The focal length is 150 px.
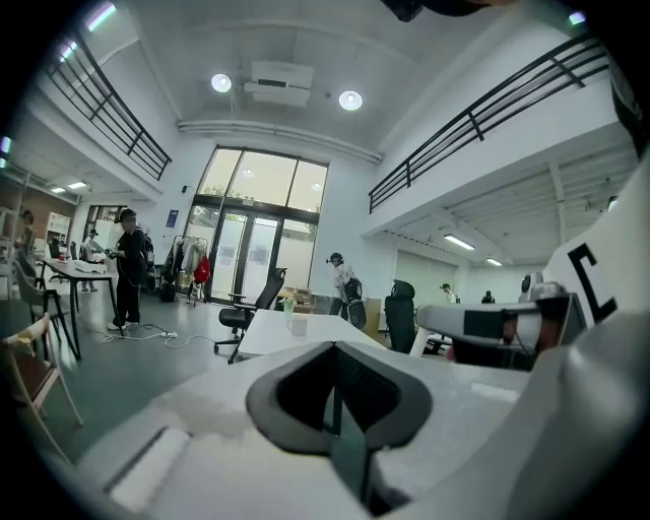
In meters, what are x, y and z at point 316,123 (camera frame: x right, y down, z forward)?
(-0.299, -3.548, 3.098)

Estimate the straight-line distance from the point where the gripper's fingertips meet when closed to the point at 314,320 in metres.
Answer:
1.074

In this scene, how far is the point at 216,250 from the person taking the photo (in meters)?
3.235

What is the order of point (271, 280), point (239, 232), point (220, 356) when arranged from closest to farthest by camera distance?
point (220, 356)
point (271, 280)
point (239, 232)

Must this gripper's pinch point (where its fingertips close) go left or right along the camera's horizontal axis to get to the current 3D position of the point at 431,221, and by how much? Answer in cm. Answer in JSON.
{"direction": "right", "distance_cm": 208.9}

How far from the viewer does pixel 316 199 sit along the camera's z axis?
3.844 m

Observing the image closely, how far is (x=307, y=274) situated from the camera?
3762 mm

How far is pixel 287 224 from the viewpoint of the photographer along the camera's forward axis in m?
3.702

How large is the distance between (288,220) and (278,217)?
0.264m

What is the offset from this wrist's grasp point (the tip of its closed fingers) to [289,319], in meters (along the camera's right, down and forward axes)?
(-0.282, 0.355, 0.938)

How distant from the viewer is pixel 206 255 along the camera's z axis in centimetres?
293.3

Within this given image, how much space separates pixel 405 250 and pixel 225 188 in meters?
5.132

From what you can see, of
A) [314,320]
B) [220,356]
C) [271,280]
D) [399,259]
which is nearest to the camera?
[314,320]

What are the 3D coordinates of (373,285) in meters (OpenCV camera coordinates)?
(1.149, 0.591, 3.798)

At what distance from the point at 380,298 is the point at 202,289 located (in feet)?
14.252

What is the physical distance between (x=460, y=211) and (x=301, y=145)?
13.254 feet

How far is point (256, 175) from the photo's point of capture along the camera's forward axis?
3.491 metres

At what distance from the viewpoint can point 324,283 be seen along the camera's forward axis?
3543 mm

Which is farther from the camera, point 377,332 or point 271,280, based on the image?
point 377,332

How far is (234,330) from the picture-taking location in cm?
153.0

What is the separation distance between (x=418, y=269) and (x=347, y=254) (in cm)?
232.8

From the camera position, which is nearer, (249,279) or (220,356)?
(220,356)

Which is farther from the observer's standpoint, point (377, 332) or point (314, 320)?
point (377, 332)

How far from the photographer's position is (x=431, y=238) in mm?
3643

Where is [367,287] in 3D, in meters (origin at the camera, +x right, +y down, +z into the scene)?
(0.976, 0.632, 3.748)

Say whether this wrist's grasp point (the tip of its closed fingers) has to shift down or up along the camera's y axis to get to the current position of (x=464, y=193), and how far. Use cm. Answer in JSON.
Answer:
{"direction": "up", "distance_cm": 94.2}

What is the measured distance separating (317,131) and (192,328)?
502.7cm
